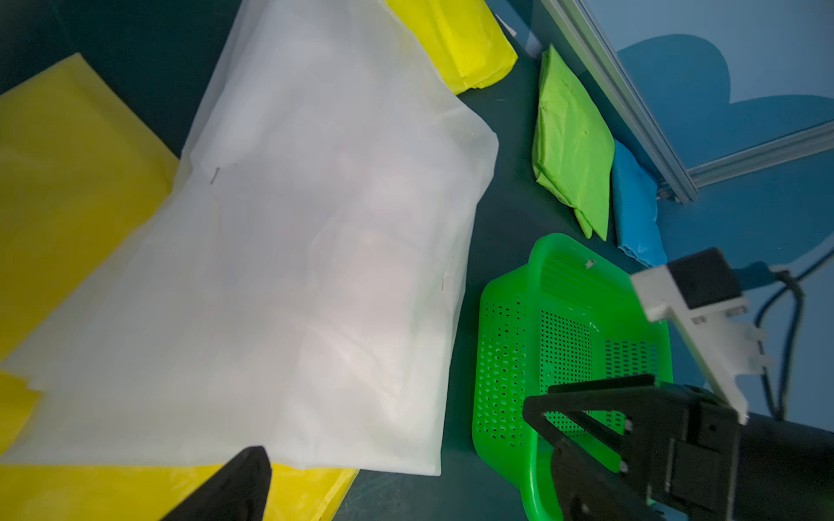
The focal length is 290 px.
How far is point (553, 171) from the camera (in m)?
0.43
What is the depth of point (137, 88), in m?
0.18
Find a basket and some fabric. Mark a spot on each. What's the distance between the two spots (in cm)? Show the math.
Basket: pixel (563, 326), depth: about 43.6 cm
Fabric: pixel (571, 142), depth: about 46.2 cm
Gap in the image plane: about 27.1 cm
Depth gap = 46.2 - 43.6 = 2.6 cm
Straight-line distance = sqrt(gap in the image plane^2 + depth gap^2) = sqrt(27.1^2 + 2.6^2) = 27.2 cm
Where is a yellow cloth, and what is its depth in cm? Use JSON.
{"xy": [456, 29], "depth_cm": 33.2}
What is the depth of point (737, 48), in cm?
45.2
